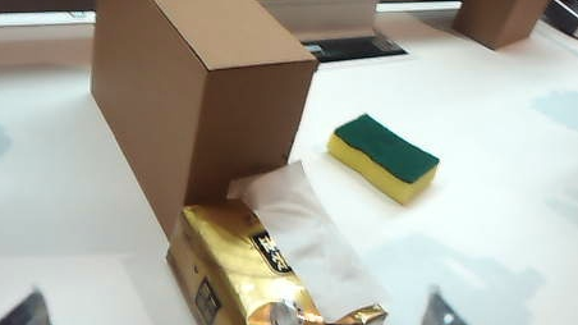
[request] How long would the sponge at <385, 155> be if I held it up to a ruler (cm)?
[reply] Around 11.2 centimetres, longest side.
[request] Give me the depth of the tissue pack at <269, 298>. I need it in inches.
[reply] I'd say 14.6 inches.
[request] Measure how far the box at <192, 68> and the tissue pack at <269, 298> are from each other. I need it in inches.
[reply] I'd say 6.2 inches.
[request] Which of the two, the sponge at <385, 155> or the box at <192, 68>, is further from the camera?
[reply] The sponge is deeper.
